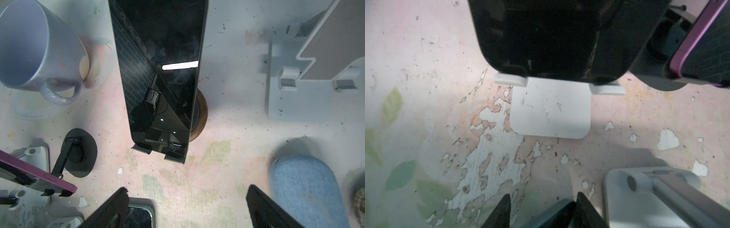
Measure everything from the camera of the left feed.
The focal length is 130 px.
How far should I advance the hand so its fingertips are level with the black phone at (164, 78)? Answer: 5.1 centimeters
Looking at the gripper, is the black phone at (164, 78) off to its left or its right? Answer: left
